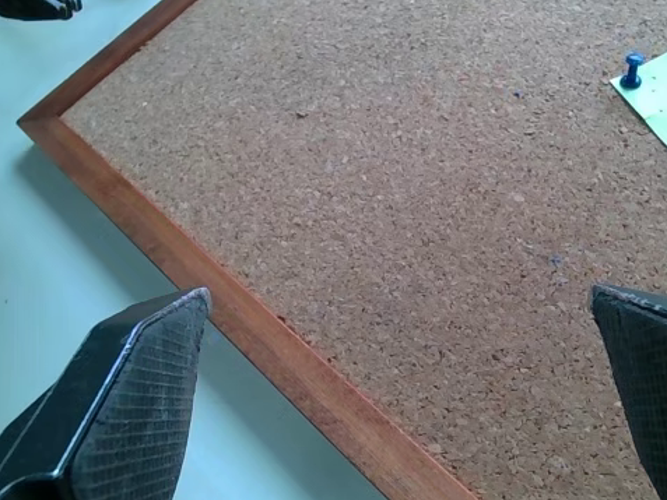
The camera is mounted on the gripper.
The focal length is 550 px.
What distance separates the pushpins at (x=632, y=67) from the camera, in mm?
That's 200mm.
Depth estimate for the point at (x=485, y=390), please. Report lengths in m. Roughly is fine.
The point at (x=485, y=390) sits about 0.16m away.
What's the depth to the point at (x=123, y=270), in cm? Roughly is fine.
I'd say 23cm.
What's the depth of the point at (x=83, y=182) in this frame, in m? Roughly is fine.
Maybe 0.25m.
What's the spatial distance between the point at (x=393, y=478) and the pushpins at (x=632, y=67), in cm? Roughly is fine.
~17cm
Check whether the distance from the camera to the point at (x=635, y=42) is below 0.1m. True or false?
False.
